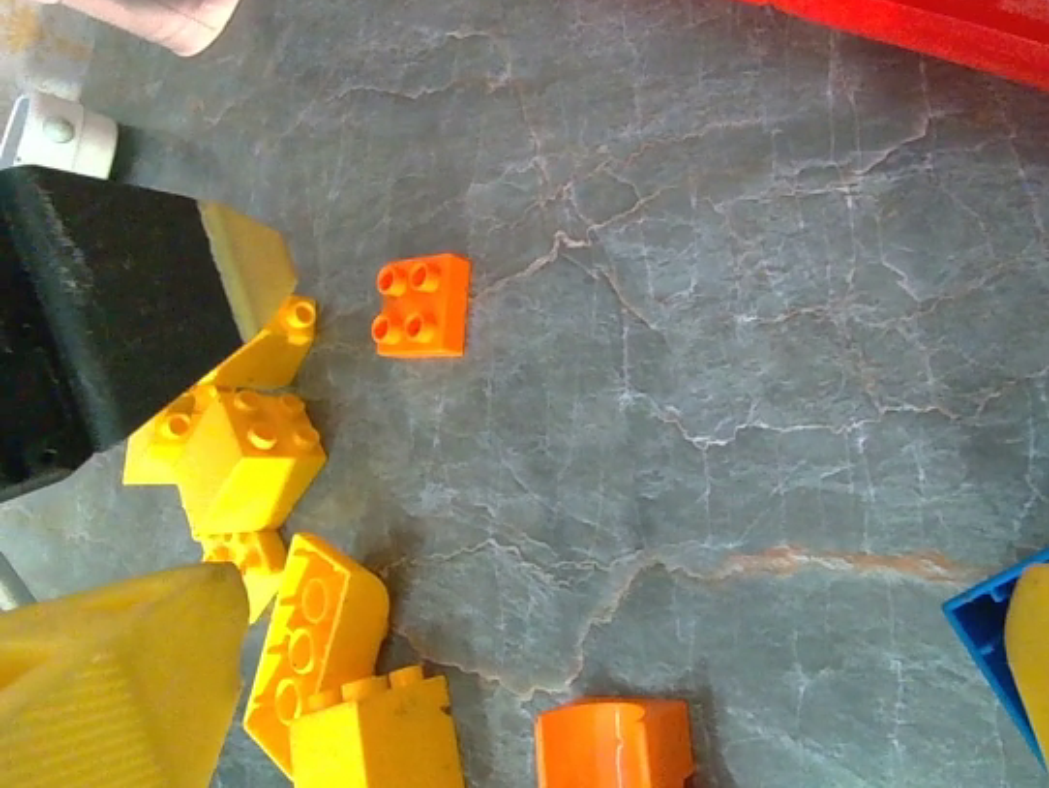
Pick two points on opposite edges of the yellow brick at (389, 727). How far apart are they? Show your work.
Real size ~ 4.3 cm
Endpoints: (293, 727), (453, 727)
Size in the image = 453 - 293 = 160 px
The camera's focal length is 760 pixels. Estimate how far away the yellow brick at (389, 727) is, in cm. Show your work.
Distance = focal length * real size / size in the image = 760 * 4.3 / 160 = 20.4 cm
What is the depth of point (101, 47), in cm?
48.1
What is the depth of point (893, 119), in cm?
17.3
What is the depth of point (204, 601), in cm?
8.3
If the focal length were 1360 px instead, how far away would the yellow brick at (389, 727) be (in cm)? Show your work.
Distance = focal length * real size / size in the image = 1360 * 4.3 / 160 = 36.5 cm
